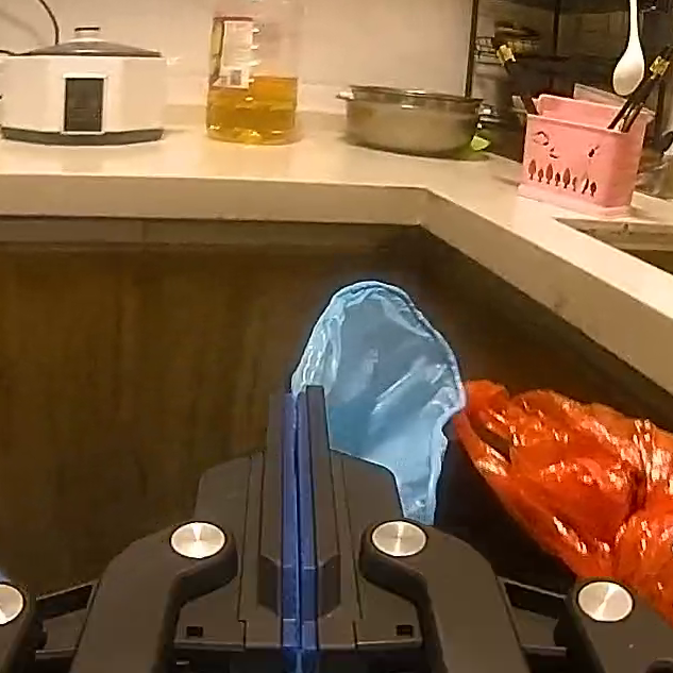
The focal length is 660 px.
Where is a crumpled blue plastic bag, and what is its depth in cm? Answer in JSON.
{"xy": [381, 386], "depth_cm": 15.8}
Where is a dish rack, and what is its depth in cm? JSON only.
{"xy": [583, 3], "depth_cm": 114.0}
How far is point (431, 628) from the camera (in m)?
0.066
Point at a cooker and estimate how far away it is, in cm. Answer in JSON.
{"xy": [85, 88], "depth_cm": 91.5}
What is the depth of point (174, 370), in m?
0.822
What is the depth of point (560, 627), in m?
0.067
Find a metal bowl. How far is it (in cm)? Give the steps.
Pixel: (413, 115)
Edges: (344, 114), (474, 129)
Size in the image = √((474 - 344)² + (129 - 114)²) = 131 px
Real size ≈ 24.1 cm
Depth = focal length × real size / size in the image = 660 × 24.1 / 131 = 121.4 cm
